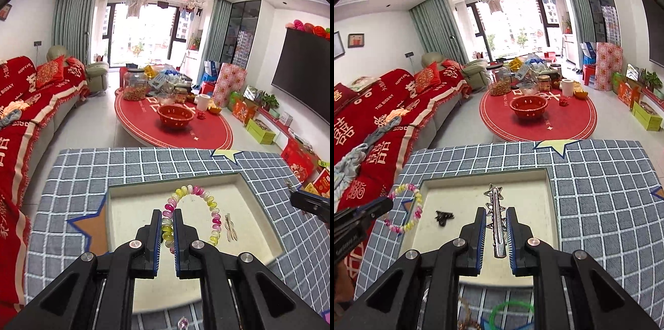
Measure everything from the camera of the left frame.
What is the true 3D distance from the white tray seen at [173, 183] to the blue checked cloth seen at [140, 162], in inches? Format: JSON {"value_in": 4.4}
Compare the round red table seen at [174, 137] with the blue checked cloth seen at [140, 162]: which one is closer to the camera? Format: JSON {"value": "blue checked cloth"}
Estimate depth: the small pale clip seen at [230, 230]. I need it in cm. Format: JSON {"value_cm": 25.8}
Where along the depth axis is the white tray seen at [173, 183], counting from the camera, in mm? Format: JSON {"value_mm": 301}
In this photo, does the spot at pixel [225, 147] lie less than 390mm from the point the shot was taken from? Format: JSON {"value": false}
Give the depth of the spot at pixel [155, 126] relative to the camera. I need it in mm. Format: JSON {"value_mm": 743}
